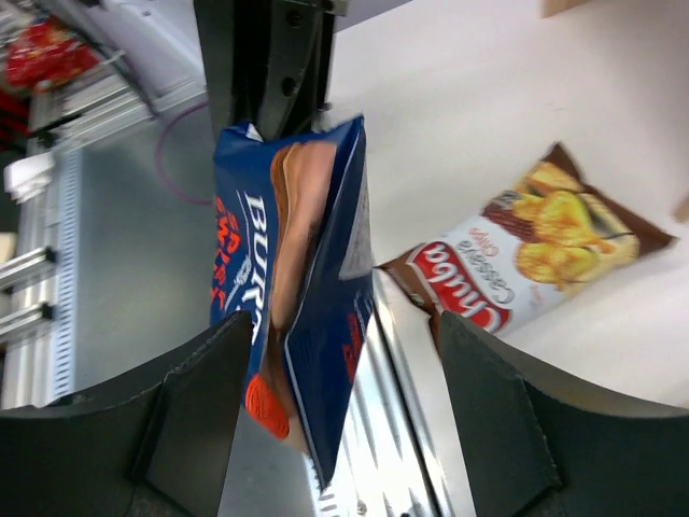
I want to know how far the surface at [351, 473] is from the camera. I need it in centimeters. 48.3cm
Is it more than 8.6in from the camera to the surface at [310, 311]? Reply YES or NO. NO
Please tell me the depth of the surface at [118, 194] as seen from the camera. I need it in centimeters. 75.8cm
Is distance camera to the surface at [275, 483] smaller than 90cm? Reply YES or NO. YES
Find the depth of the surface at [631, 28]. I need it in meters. 0.607m
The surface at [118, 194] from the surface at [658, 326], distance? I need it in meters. 0.837m
